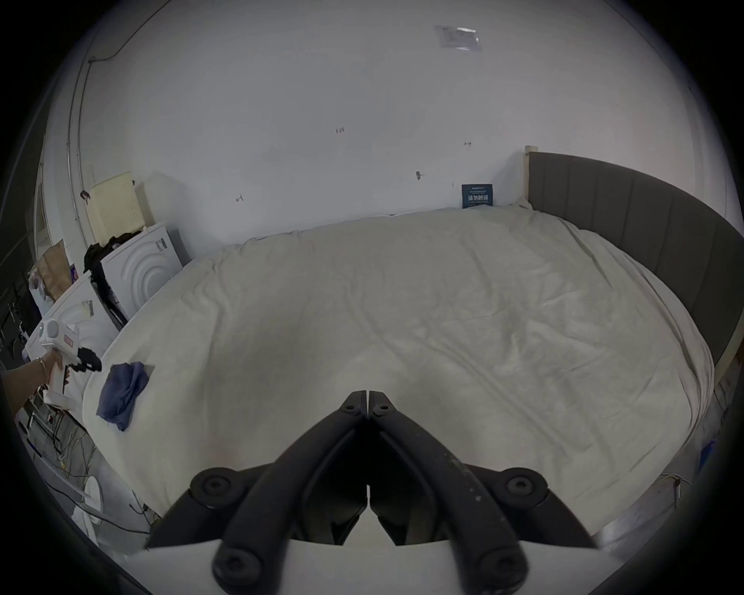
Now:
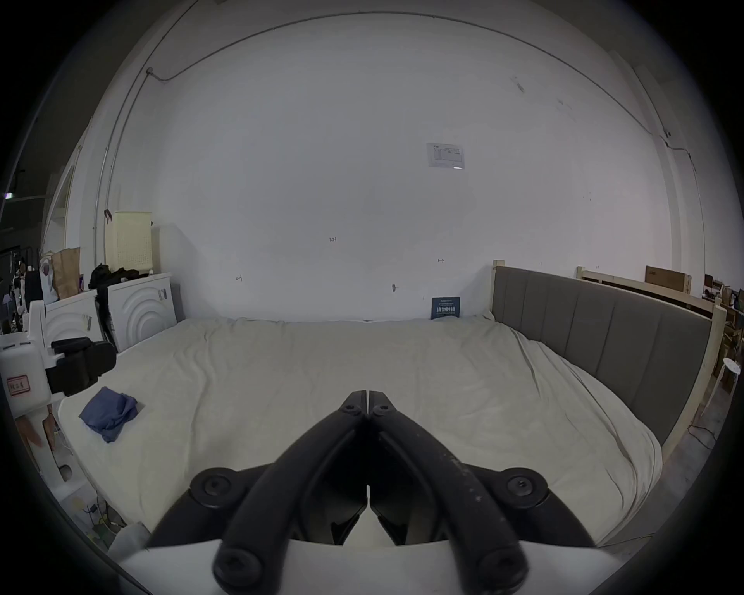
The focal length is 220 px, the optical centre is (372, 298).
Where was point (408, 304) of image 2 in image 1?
[437, 192]
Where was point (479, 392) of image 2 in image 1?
[549, 276]
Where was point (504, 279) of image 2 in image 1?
[541, 166]
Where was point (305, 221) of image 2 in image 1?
[305, 117]
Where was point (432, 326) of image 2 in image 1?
[468, 214]
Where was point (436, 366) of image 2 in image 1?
[491, 249]
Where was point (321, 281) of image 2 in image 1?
[334, 179]
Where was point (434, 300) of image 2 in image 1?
[464, 187]
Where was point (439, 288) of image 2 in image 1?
[467, 175]
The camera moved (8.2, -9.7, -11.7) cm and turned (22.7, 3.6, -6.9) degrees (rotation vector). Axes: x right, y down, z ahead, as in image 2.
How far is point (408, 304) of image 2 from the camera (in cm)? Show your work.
In image 1: (437, 192)
Lens distortion: too large to triangulate
Estimated depth ≈ 125.0 cm
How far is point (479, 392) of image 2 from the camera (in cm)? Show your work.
In image 1: (549, 276)
Lens distortion: too large to triangulate
Estimated depth ≈ 51.4 cm
